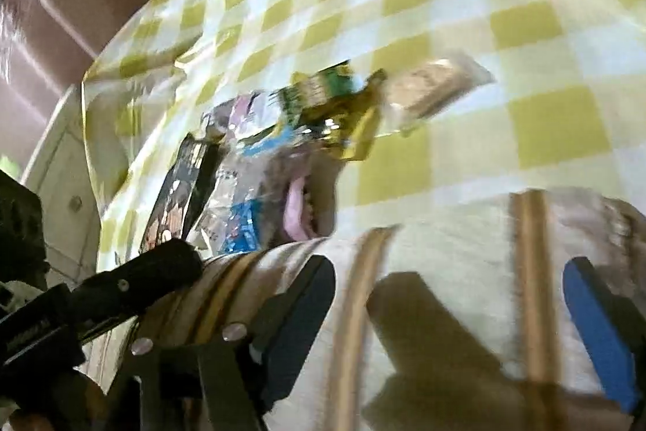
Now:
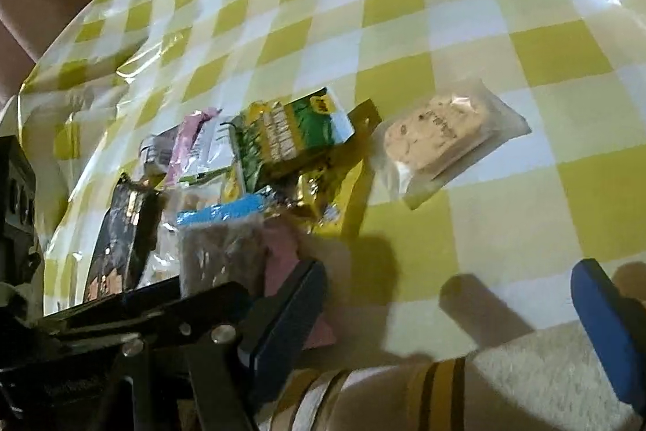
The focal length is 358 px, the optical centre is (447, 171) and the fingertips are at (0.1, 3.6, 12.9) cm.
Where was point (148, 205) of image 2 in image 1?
[209, 154]
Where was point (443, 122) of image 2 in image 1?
[428, 76]
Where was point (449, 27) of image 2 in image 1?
[445, 12]
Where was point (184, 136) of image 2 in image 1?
[239, 107]
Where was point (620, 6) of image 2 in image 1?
out of view
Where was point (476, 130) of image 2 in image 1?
[450, 80]
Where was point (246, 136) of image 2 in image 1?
[290, 94]
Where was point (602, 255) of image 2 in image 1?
[536, 163]
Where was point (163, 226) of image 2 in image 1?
[221, 174]
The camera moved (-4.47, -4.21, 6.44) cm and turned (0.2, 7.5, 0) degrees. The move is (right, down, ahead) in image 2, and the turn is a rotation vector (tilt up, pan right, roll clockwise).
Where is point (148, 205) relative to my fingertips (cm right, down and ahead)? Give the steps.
Same point in image 1: (209, 154)
Lens distortion: too large to triangulate
Depth by eye ≈ 19.8 cm
Right of the camera ≈ -22.5 cm
Down from the camera ≈ 2.6 cm
From the fingertips = (right, down, depth) - fingertips = (-22.5, 2.6, 19.8) - (0.1, 3.6, 12.9) = (-22.6, -1.0, 6.9) cm
If I closed now, would that point be between the fingertips? no
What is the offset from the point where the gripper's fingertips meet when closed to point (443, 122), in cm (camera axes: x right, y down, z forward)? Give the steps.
Same point in image 1: (428, 76)
Lens distortion: small
Corrected for the turn = (428, 76) rotated by (-0.2, -7.5, 0) degrees = (380, 76)
Shift in x = 380 - 443 = -63 px
Pixels from centre = 380 - 447 = -67 px
Depth = (focal length * move right - pixels from centre * move ahead) / shift = (358 * (-4.47) - (-67) * 6.44) / (-63) = (-1600.26 - (-431.48)) / (-63) = -1168.78 / (-63) = 18.6 cm
Right of the camera = (x - centre x) * depth / focal length = (443 - 447) * 18.6 / 358 = -0.2 cm
Down from the camera = (y - centre y) * depth / focal length = (122 - 171) * 18.6 / 358 = -2.5 cm
From the fingertips = (right, down, depth) - fingertips = (-0.2, -2.5, 18.6) - (0.1, 3.6, 12.9) = (-0.3, -6.1, 5.7) cm
If I closed now, would that point be between the fingertips? no
